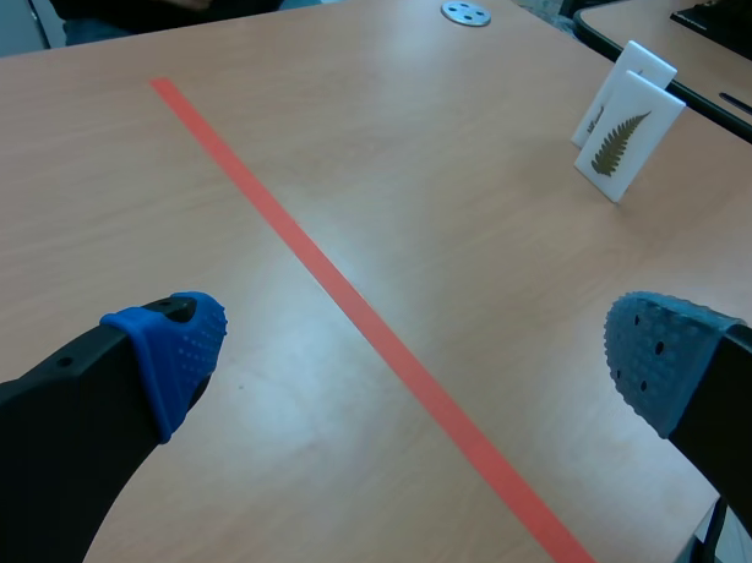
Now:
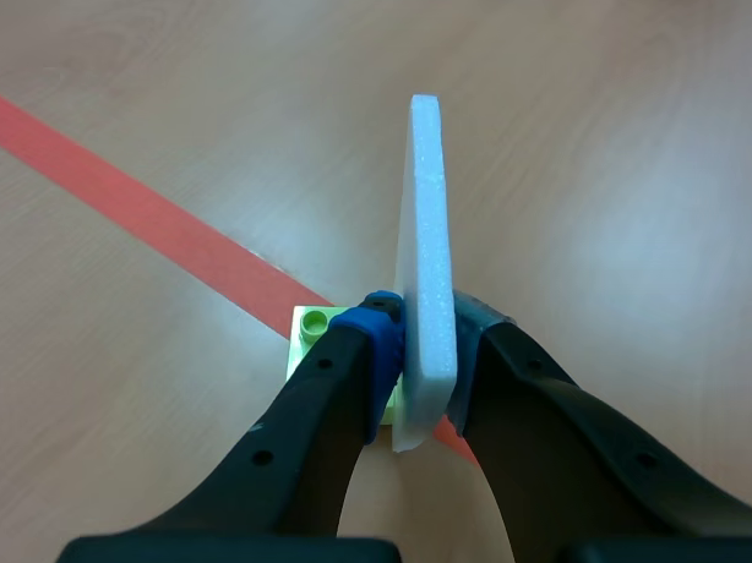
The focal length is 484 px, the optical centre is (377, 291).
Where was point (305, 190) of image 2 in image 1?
[390, 264]
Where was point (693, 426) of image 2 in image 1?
[538, 430]
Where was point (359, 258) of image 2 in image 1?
[406, 304]
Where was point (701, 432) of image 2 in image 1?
[540, 433]
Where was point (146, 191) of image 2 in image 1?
[315, 240]
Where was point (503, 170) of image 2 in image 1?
[492, 287]
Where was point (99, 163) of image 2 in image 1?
[296, 220]
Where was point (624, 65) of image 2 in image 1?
[579, 253]
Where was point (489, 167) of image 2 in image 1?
[485, 282]
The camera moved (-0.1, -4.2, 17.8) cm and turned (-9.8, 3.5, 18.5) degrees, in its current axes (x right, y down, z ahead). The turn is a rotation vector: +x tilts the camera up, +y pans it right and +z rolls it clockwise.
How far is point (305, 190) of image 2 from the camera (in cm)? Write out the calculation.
Same point in image 1: (390, 264)
Lens distortion: small
Corrected for the turn = (390, 264) rotated by (9.8, -3.5, -18.5) degrees = (338, 183)
Parallax in x = 338 - 305 = 33 px
Pixels from centre = 338 - 377 = -39 px
Depth = (focal length * move right - pixels from centre * move ahead) / parallax = (484 * (-0.1) - (-39) * 17.8) / 33 = (-48.4 - (-694.2)) / 33 = 645.8 / 33 = 19.6 cm
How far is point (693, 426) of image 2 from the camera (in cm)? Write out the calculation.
Same point in image 1: (538, 430)
Lens distortion: small
Corrected for the turn = (538, 430) rotated by (9.8, -3.5, -18.5) degrees = (524, 293)
Parallax in x = 524 - 693 = -169 px
Pixels from centre = 524 - 377 = 147 px
Depth = (focal length * move right - pixels from centre * move ahead) / parallax = (484 * (-0.1) - 147 * 17.8) / (-169) = (-48.4 - 2616.6) / (-169) = -2665 / (-169) = 15.8 cm
